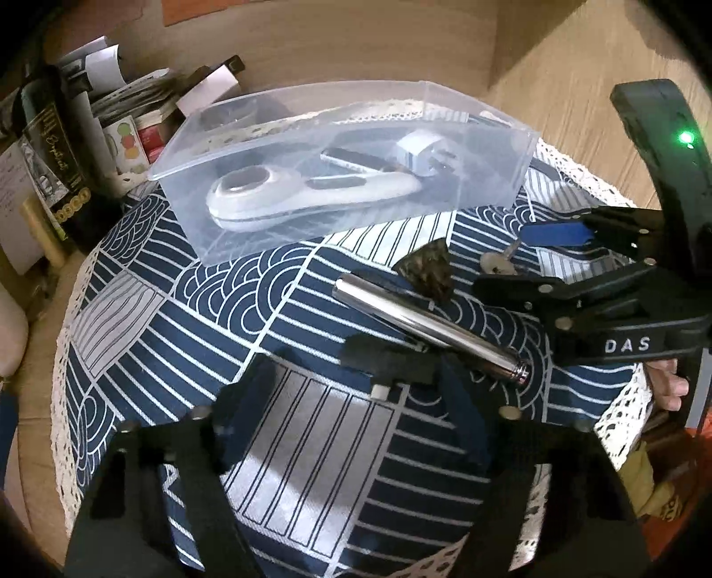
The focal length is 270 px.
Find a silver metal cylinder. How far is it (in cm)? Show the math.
Position in the image: (372, 299)
Edges: (426, 342), (438, 317)
Size in pixels = √((438 − 426)² + (342 − 317)²) = 28 px
Physical size ≈ 1.3 cm
Distance from the camera = focal length × physical size / size in pixels = 270 × 1.3 / 28 = 12.5 cm
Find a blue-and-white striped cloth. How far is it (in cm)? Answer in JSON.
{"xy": [347, 482], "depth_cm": 8.9}
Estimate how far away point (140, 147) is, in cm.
19.5
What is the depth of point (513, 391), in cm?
11.1
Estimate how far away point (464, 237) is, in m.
0.179
